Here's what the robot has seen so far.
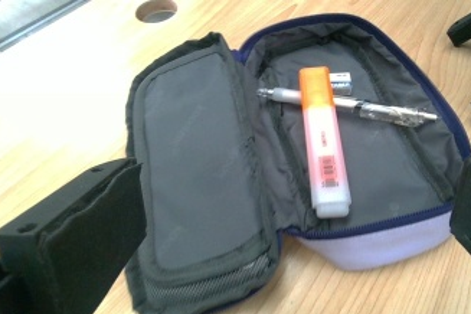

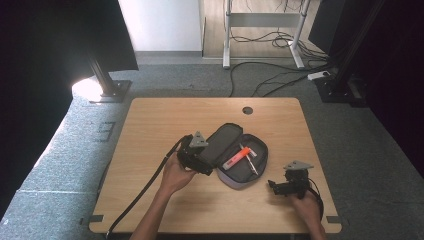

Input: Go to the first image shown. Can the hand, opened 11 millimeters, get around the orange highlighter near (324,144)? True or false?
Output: false
